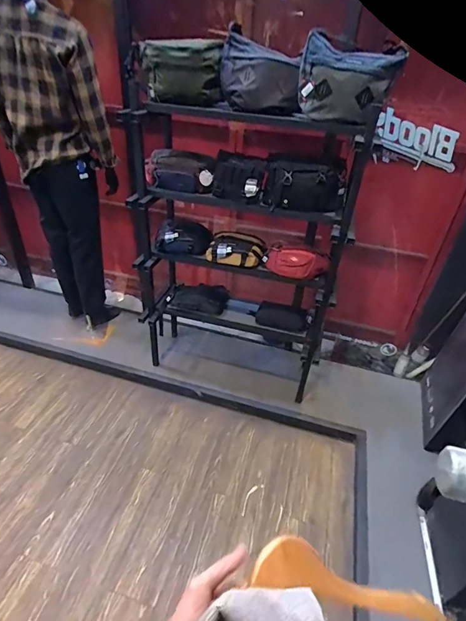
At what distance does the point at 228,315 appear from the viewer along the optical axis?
1.833 meters

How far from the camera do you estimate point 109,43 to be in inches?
83.78

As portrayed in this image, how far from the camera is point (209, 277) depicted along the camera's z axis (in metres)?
2.302

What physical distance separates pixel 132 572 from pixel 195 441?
1.945 ft

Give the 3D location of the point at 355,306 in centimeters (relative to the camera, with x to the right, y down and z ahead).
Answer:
(81.0, -2.6, 241.6)

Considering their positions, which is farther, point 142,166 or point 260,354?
point 260,354

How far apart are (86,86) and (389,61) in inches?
44.02

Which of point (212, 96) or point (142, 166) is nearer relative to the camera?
point (212, 96)

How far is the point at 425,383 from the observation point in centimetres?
200.1

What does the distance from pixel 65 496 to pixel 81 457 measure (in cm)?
18.9

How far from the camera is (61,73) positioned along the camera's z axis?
1.420 metres

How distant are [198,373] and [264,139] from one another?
1294 millimetres

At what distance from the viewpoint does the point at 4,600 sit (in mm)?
1216

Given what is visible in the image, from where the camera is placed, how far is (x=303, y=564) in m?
0.411

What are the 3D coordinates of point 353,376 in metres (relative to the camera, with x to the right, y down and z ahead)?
(0.669, 0.366, 2.032)

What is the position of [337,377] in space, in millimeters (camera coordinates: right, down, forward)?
(580, 372, 2025)

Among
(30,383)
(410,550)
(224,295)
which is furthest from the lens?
(30,383)

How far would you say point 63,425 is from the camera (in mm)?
1800

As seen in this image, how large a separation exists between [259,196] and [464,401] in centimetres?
120.0

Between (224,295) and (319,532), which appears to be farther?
(224,295)

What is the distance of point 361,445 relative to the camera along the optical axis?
1713mm

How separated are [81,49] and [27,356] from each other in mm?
1632

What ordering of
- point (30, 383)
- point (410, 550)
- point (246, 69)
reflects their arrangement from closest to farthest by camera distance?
point (246, 69)
point (410, 550)
point (30, 383)
